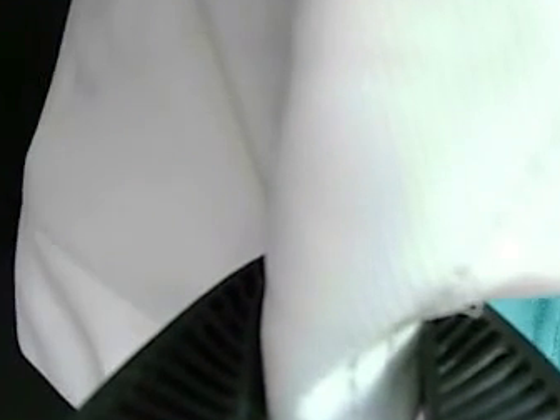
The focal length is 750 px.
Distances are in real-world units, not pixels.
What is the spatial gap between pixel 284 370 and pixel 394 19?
0.054 m

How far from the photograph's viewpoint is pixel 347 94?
110 mm

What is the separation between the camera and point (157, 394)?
0.325ft

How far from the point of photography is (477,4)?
109 millimetres

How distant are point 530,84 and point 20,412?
19.2cm

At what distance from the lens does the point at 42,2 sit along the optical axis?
240 mm

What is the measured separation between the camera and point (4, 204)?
0.787 feet

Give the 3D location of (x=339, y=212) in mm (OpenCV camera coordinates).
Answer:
(9, 0, 111)

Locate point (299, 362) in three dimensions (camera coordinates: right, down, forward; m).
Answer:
(0.003, 0.022, 0.112)

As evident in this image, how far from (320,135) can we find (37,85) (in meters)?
0.155

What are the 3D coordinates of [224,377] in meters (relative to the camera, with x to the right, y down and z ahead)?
(-0.007, 0.022, 0.102)

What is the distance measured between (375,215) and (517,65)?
0.104 feet

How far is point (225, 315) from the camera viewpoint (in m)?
0.113

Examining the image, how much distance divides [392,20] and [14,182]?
0.164m

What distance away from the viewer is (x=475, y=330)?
107 millimetres

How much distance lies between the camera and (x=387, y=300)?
111 mm

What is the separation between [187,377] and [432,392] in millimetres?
32

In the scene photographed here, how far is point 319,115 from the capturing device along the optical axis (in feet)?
0.364
